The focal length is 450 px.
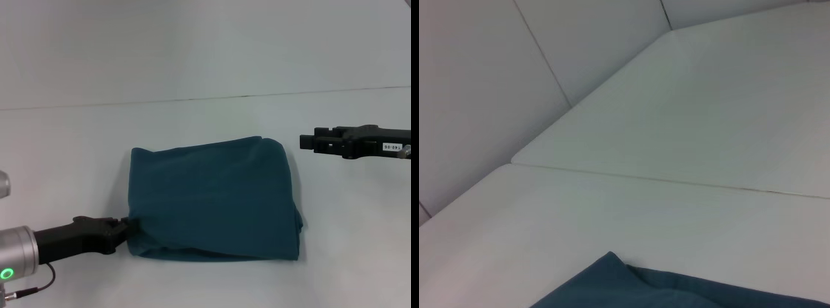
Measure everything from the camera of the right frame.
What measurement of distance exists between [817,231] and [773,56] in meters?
0.439

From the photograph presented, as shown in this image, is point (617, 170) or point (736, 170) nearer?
point (736, 170)

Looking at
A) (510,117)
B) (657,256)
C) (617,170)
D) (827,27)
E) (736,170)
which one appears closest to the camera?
(657,256)

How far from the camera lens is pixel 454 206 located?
0.831 meters

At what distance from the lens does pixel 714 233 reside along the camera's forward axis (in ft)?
1.511

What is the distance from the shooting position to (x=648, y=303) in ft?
1.370

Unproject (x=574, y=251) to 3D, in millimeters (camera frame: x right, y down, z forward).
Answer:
(-61, 118, 543)

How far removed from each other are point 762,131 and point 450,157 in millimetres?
599

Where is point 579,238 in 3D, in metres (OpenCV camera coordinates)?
(-0.055, 0.106, 0.562)

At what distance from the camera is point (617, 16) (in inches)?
42.79

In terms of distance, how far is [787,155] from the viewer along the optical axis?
1.700ft

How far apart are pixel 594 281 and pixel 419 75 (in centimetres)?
56.3

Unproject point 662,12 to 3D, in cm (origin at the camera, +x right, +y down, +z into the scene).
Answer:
(10.0, -36.8, 116.5)

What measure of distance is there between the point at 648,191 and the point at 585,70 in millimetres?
551

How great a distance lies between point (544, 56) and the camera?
3.231 ft

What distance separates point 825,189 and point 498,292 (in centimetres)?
38.6

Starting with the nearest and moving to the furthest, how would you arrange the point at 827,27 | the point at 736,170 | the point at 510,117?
the point at 736,170
the point at 827,27
the point at 510,117

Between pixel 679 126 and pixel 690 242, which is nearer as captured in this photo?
pixel 690 242

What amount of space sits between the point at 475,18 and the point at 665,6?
19.39 inches

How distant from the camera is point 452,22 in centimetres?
84.8

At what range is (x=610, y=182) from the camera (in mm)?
650

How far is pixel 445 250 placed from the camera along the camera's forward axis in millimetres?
702

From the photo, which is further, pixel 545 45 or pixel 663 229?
pixel 545 45
